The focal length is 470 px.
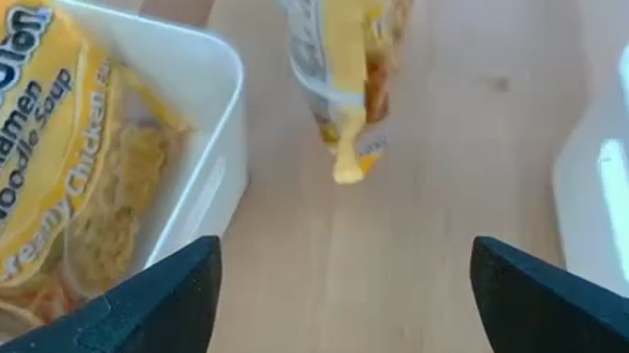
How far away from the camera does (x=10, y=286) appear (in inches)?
6.34

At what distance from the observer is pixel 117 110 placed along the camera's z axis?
0.666ft

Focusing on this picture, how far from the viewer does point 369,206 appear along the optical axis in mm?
246

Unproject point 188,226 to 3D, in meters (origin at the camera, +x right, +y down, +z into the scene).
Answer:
(-0.051, 0.020, 0.188)

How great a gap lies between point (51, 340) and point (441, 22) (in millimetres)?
286

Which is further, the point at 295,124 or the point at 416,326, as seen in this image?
the point at 295,124

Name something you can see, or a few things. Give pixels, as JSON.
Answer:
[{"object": "white tray", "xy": [212, 124]}]

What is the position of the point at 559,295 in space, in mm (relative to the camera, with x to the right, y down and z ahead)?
(39, 19, 76)

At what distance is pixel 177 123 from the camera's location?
0.771 ft

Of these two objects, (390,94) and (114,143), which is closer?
(114,143)

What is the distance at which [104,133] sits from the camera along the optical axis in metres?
0.196

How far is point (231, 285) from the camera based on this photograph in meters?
0.229

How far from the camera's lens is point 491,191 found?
0.249 m

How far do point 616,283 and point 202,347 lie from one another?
16.5cm

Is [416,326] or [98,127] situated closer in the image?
[98,127]

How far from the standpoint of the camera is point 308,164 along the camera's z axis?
0.837 ft

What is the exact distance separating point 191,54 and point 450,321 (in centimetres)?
16.8

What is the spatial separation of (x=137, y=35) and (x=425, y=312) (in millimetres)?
181
